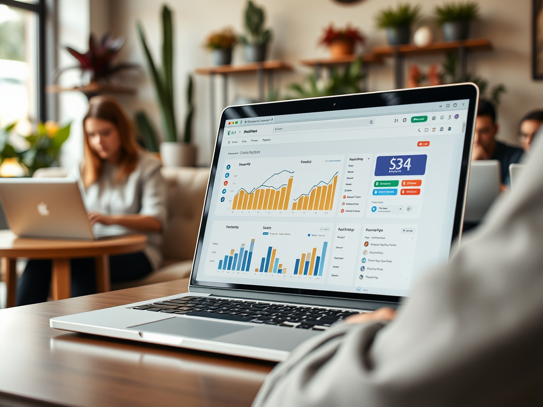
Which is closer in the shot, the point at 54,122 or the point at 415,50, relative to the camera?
the point at 415,50

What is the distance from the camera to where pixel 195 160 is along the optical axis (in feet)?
14.8

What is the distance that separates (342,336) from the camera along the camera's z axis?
0.33 metres

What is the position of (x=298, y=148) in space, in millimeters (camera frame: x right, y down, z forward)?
(37, -77, 756)

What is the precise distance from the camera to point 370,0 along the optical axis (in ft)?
13.6

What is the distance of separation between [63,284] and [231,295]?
1331mm

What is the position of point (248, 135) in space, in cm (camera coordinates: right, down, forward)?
(-3, -10, 81)

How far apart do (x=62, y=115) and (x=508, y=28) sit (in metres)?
3.71

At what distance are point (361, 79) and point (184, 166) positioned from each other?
1.57 meters

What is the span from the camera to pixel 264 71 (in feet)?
14.6

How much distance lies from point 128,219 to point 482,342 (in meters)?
2.22

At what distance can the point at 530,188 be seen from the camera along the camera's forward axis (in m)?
0.21

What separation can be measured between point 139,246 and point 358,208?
1455mm

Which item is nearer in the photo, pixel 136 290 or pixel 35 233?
pixel 136 290

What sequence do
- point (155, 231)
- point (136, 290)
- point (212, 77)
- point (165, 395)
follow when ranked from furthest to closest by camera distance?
point (212, 77), point (155, 231), point (136, 290), point (165, 395)

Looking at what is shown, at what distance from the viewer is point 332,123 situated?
74 cm

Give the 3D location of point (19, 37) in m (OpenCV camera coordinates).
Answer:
(-2.08, -1.37, 4.47)

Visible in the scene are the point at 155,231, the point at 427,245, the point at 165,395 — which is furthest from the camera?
the point at 155,231

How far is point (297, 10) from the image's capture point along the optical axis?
14.3 feet

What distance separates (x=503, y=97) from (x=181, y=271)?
8.93 ft

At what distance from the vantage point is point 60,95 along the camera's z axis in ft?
15.9

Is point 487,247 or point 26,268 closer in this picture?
point 487,247

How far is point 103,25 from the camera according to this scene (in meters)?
4.93
